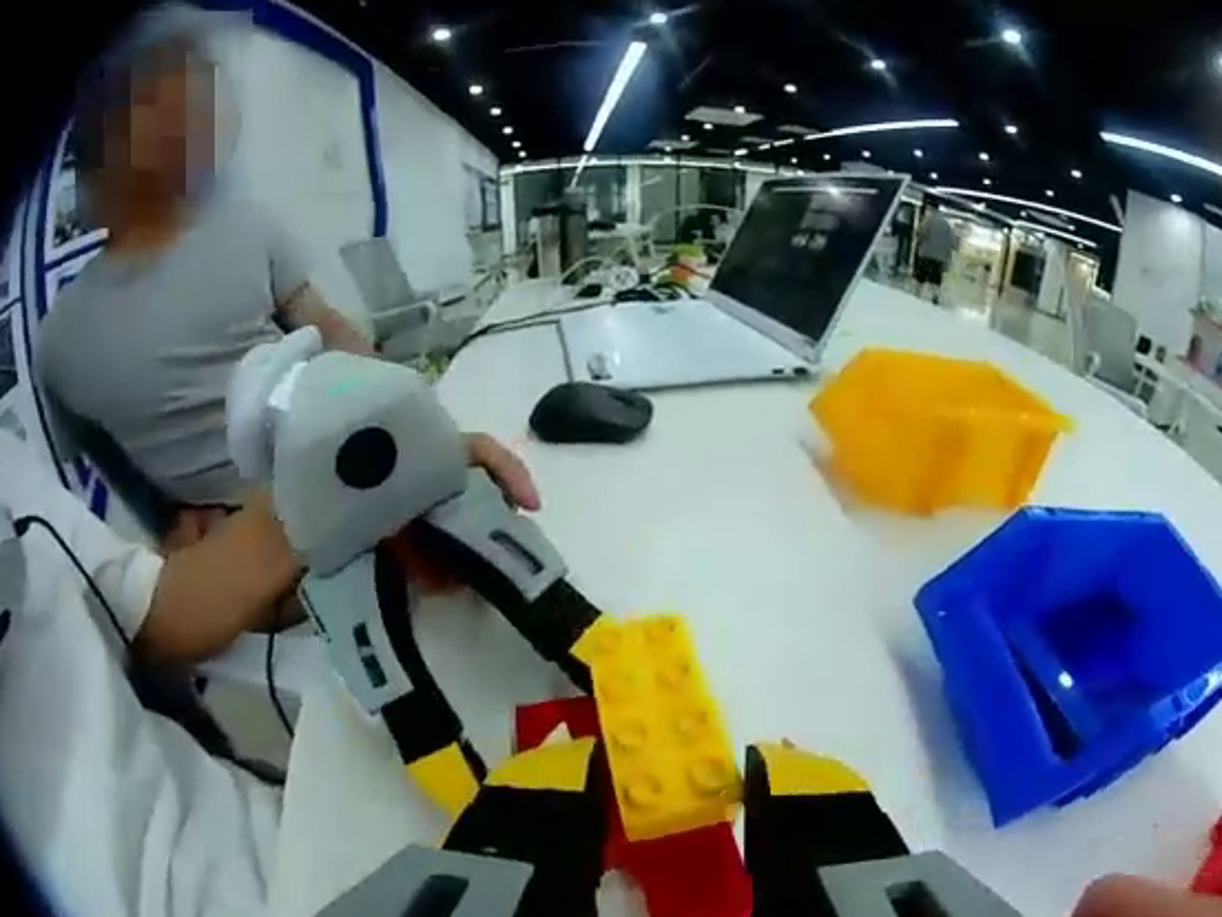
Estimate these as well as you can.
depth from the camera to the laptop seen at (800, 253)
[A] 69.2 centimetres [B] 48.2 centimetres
B
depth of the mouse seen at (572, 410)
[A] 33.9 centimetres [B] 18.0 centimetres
A
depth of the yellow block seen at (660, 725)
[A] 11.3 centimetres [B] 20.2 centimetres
A
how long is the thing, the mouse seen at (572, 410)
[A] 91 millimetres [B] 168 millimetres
A
